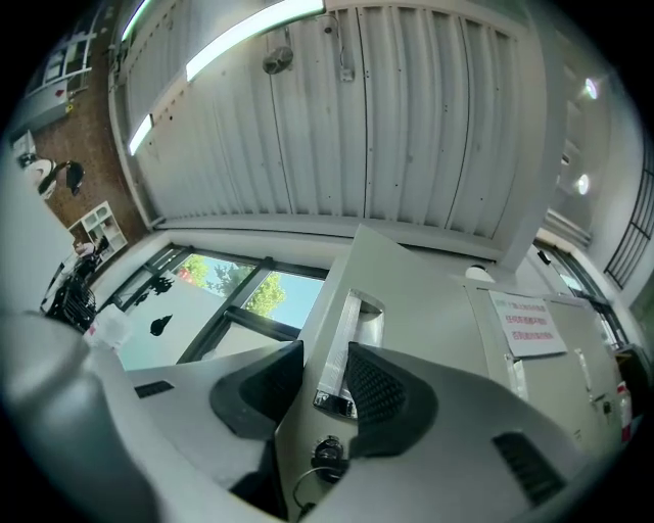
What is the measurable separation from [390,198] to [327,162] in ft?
1.964

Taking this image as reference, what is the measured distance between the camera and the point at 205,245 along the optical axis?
1926 millimetres

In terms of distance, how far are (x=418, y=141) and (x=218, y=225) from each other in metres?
2.277

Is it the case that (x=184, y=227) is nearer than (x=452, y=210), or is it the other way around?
(x=452, y=210)

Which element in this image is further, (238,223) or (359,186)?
(238,223)

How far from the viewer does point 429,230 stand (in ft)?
3.762

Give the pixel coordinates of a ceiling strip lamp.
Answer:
(230, 42)

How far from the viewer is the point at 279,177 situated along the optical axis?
1323 mm

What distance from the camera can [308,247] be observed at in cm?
135.4

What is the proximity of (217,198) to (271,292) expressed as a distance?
152.4 centimetres

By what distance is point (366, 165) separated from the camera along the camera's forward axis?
1.060 meters

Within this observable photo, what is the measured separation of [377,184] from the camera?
3.697 feet

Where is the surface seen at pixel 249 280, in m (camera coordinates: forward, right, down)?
(1.328, -0.701, 0.134)

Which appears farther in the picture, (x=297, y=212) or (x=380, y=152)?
(x=297, y=212)

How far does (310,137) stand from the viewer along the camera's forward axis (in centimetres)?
103.0

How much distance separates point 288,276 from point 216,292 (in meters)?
0.770

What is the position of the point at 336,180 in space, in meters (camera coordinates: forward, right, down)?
(1.207, 0.084, -0.721)

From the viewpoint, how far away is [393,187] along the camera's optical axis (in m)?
1.100
